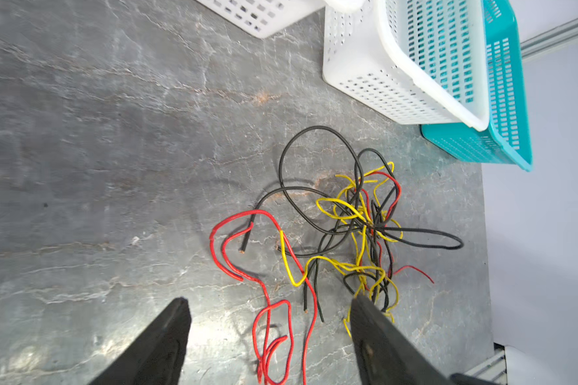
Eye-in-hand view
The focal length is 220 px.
1. If the camera pans left, will the teal basket seen at (500,144) drift toward the middle of the frame?
A) no B) yes
A
2. Does a leftward nudge carry the teal basket seen at (500,144) toward the centre or away from the centre of the image?
A) toward the centre B) away from the centre
A
